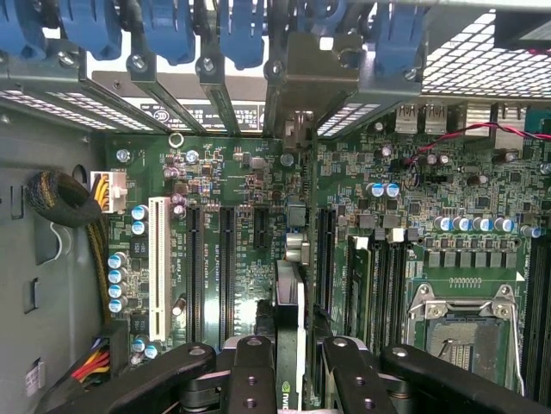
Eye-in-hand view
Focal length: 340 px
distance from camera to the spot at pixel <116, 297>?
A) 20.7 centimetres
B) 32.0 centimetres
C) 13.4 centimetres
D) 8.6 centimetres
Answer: A) 20.7 centimetres
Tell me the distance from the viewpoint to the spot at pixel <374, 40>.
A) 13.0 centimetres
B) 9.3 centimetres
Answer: B) 9.3 centimetres
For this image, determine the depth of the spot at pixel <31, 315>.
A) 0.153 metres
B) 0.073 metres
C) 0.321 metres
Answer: A) 0.153 metres
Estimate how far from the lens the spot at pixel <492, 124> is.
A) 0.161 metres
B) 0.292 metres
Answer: A) 0.161 metres
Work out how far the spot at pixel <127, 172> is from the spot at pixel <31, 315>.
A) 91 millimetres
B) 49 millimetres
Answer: A) 91 millimetres
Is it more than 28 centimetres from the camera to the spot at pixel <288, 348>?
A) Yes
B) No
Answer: B) No
